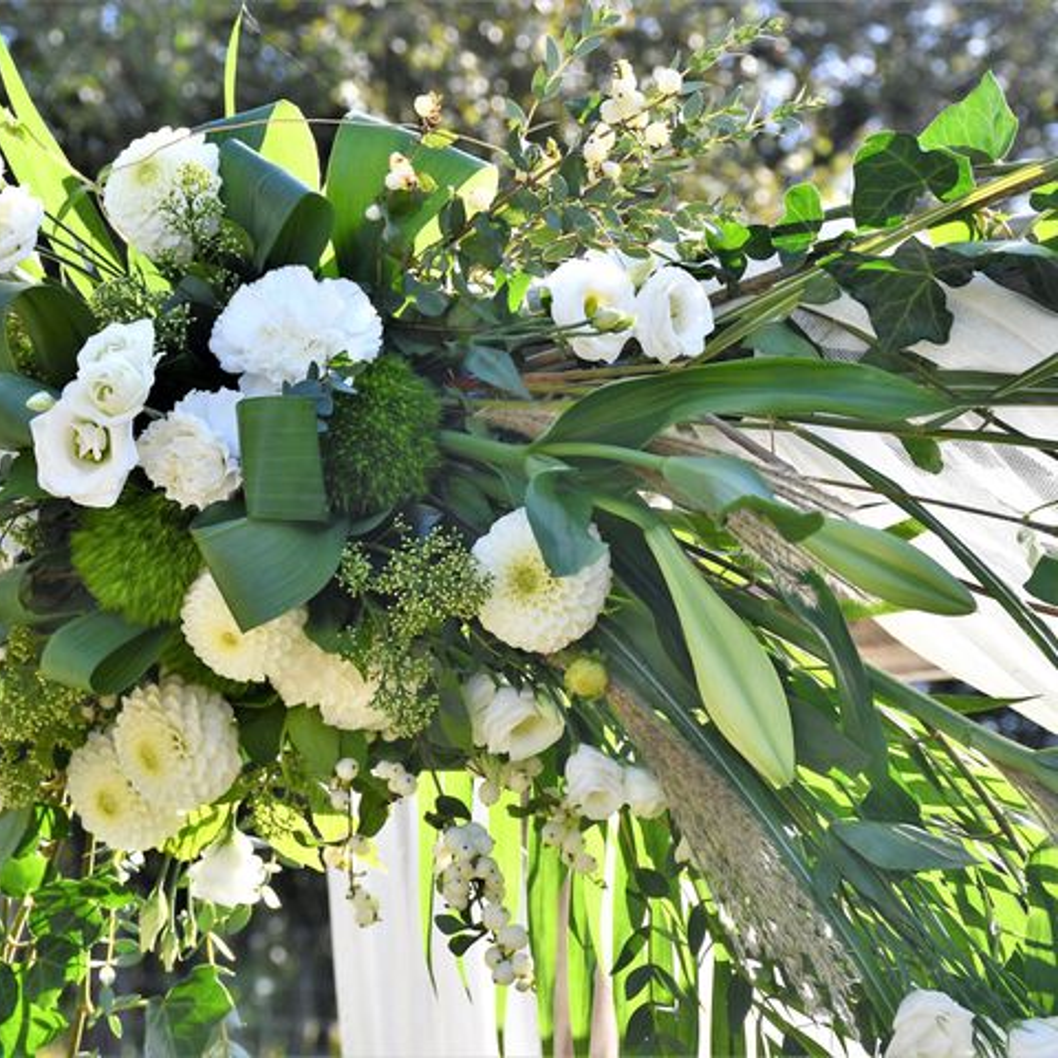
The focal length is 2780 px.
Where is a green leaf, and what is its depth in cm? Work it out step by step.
Position in the image: (737, 397)
Edge pixels: (534, 446), (944, 397)
Size in the image = √((944 − 534)² + (446 − 397)²) = 413 px
Real size ≈ 16.6 cm
Depth = focal length × real size ÷ size in the image = 2780 × 16.6 ÷ 413 = 111.7 cm
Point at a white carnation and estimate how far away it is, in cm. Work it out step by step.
Position in the image: (294, 329)
Edge pixels: (212, 347), (375, 309)
Size in the image = √((375 − 212)² + (347 − 309)²) = 167 px
Real size ≈ 7.1 cm
Depth = focal length × real size ÷ size in the image = 2780 × 7.1 ÷ 167 = 118.2 cm
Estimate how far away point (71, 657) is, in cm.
114.5
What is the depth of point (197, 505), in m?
1.169
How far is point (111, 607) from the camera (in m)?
1.176
